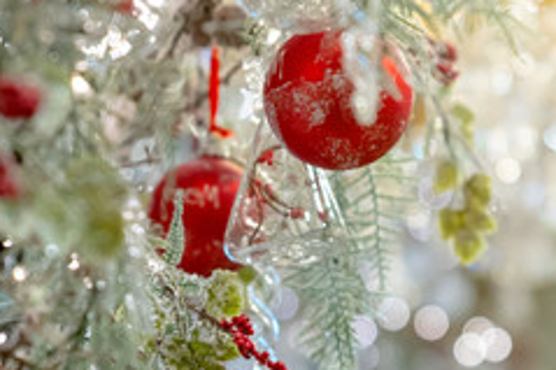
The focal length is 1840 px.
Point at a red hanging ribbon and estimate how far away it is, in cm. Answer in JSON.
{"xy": [215, 91], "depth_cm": 105.3}
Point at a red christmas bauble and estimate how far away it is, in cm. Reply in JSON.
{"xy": [329, 105], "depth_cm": 93.9}
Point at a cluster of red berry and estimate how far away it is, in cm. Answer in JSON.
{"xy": [252, 350], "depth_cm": 97.7}
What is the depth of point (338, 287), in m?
0.979
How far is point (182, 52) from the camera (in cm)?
105.0
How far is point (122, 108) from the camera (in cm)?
104.5
